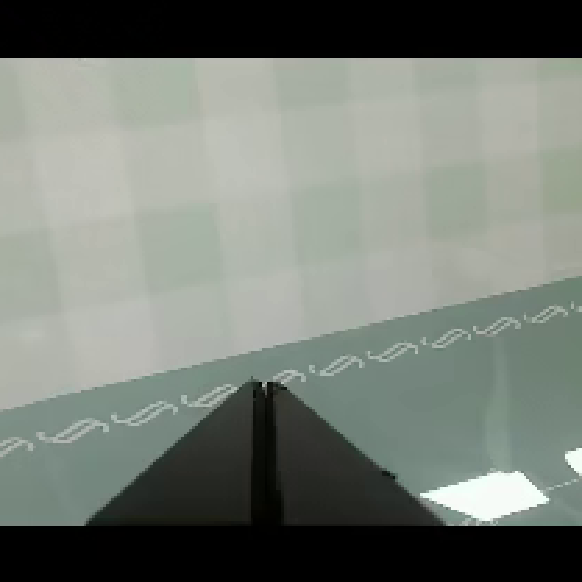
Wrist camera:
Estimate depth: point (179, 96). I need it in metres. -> 0.320 m
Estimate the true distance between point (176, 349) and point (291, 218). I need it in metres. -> 0.089 m
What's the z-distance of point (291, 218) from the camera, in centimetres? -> 34.9 cm
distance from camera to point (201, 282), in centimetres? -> 33.6 cm
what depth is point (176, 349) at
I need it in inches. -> 13.2 in
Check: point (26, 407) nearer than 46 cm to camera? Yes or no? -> yes
